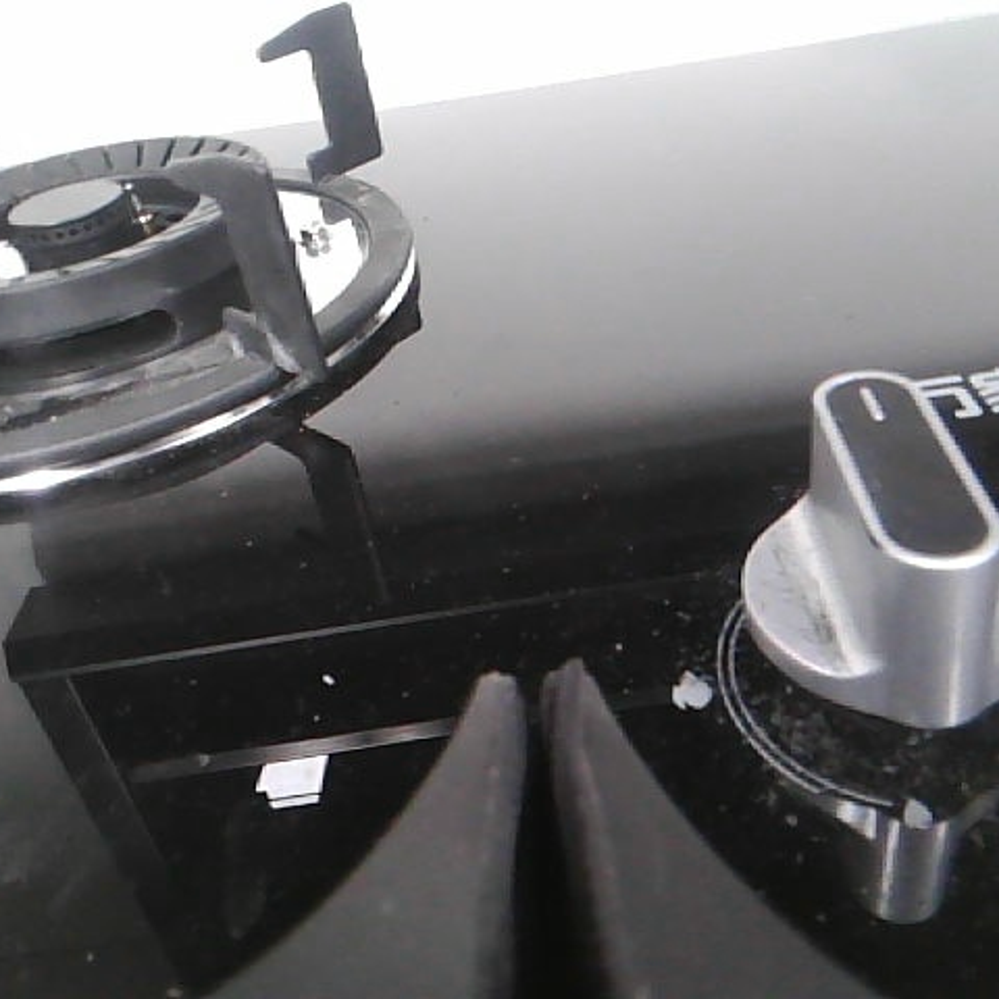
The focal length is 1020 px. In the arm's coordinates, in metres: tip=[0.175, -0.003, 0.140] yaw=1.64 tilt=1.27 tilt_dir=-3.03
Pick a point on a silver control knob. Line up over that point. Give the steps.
Silver control knob: at (891, 552)
Where the gripper would land: (555, 897)
Offset right in the image: about 0.046 m
Offset up in the image: about 0.023 m
Image right, in the arm's axes = (cos(yaw), sin(yaw)) = (cos(1.64), sin(1.64)) = (-0.069, 0.998)
Image up, in the arm's axes = (-sin(yaw), cos(yaw)) = (-0.998, -0.069)
Move = offset right * image right + offset up * image up = 0.046 * (-0.069, 0.998) + 0.023 * (-0.998, -0.069) = (-0.026, 0.044) m
Goal = tip + move = (0.175, -0.003) + (-0.026, 0.044) = (0.149, 0.041) m
Distance to move = sqrt((-0.026)^2 + 0.044^2) = 0.051 m
Lined up to begin with (within 0.02 m)? 0.051 >= 0.02, so no
